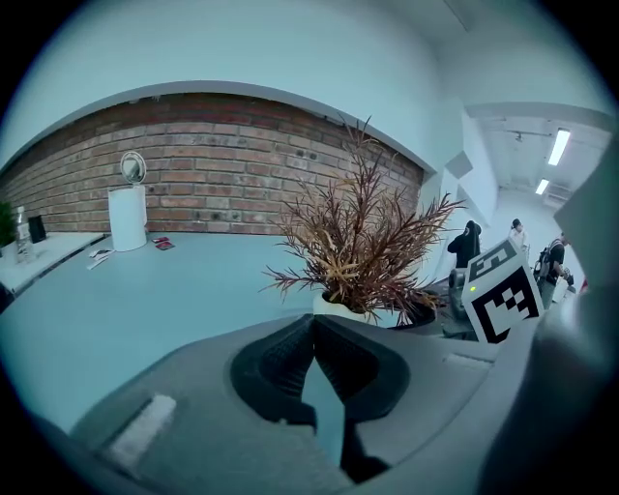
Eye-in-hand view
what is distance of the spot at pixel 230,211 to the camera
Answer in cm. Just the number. 63.5
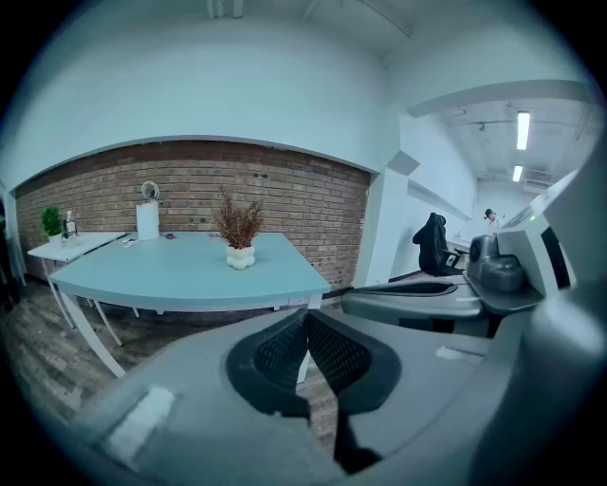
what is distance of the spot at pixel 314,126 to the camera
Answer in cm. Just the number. 91.6
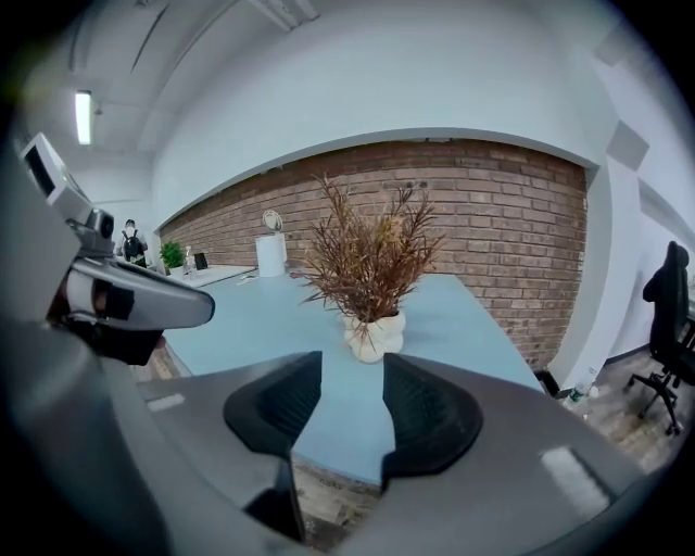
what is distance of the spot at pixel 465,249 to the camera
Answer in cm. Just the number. 69.5
